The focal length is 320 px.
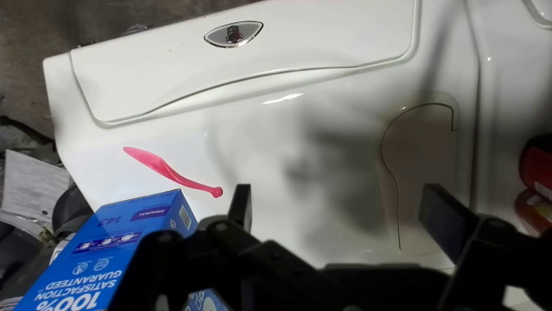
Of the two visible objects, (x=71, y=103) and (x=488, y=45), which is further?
(x=71, y=103)

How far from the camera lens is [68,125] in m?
0.52

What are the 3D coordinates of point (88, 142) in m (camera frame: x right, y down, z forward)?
(-0.317, -0.024, 0.531)

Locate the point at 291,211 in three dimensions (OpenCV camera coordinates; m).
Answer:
(0.026, 0.100, 0.579)

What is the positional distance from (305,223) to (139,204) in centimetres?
30.0

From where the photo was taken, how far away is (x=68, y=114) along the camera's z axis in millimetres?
513

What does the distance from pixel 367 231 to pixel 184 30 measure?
46.3 centimetres

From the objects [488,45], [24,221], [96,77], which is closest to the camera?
[488,45]

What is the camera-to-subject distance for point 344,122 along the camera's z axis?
0.50 m

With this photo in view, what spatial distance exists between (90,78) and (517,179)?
709 mm

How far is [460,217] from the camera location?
0.414 feet

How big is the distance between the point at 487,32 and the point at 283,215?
421mm

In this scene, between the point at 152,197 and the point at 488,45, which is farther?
the point at 152,197

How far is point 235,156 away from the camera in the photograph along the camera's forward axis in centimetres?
53.2

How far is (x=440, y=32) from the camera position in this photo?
43.4 centimetres

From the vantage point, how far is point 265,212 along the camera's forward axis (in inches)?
22.97

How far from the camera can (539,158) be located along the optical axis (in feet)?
1.57

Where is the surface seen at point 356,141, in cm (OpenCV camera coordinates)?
(12.7, -2.5, 51.1)

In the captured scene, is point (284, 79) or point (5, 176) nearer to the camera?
point (284, 79)

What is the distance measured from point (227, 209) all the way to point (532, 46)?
1.742 ft

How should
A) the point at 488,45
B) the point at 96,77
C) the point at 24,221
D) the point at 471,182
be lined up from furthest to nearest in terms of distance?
1. the point at 24,221
2. the point at 471,182
3. the point at 96,77
4. the point at 488,45

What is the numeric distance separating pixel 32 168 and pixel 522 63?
1.21m

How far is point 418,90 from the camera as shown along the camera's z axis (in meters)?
0.47
